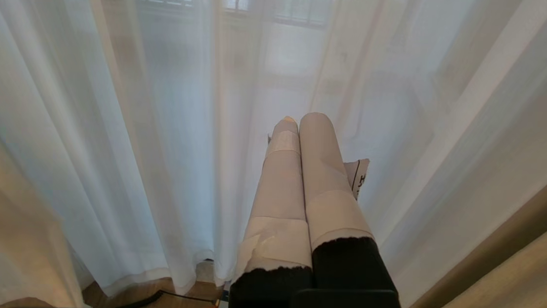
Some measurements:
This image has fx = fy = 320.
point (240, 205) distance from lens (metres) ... 0.753
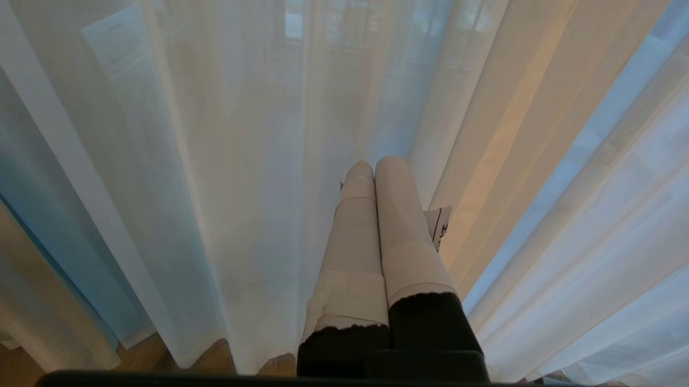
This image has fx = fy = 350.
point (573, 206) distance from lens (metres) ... 0.579
